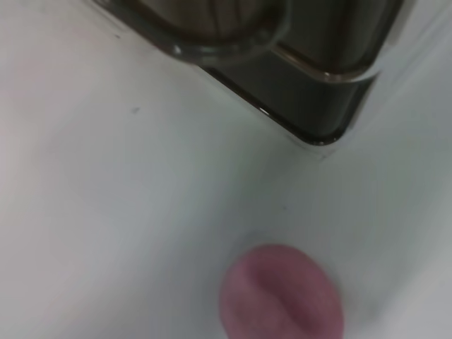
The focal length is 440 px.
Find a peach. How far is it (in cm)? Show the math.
Location: (282, 295)
Opposite edges: (220, 291), (337, 291)
Apparent size = 337 - 220 = 117 px
Actual size ≈ 7.0 cm
Depth = focal length × actual size / apparent size = 440 × 7.0 / 117 = 26.3 cm
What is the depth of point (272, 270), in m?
0.27
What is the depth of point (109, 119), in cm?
31.2
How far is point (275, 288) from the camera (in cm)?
26.3
